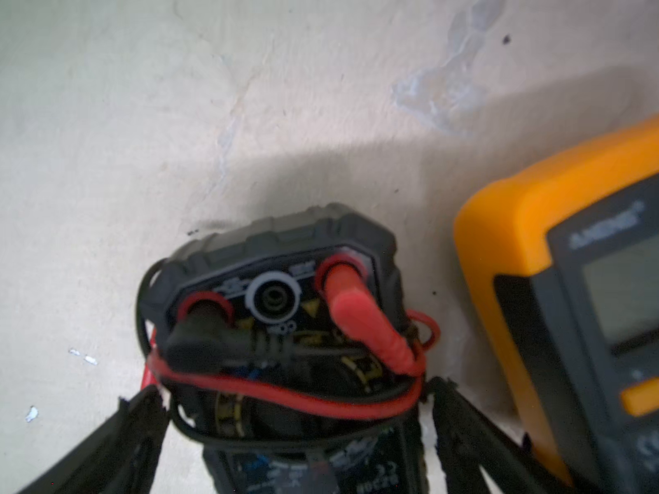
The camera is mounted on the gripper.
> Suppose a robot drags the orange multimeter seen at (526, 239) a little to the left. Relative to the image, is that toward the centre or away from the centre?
toward the centre
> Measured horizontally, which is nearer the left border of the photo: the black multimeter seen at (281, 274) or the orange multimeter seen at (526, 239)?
the black multimeter
